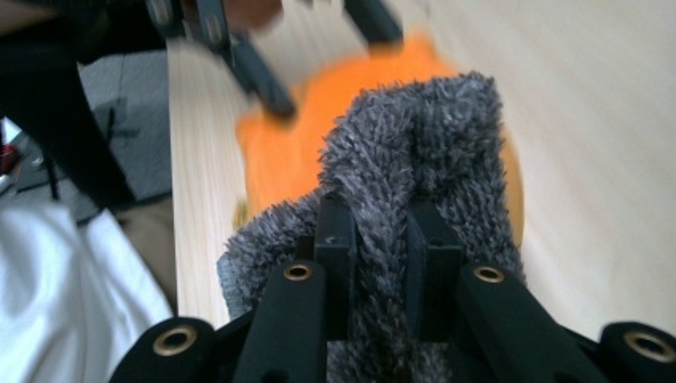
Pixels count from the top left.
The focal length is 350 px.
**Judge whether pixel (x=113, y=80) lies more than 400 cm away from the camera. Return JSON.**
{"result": false}

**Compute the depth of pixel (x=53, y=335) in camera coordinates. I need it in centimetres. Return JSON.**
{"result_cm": 22.5}

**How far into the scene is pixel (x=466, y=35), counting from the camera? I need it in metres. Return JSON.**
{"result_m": 0.317}

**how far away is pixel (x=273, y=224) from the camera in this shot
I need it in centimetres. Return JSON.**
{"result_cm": 9.1}

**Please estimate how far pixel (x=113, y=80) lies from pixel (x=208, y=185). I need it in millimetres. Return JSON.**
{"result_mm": 1560}

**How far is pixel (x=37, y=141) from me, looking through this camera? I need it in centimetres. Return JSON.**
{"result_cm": 40.4}

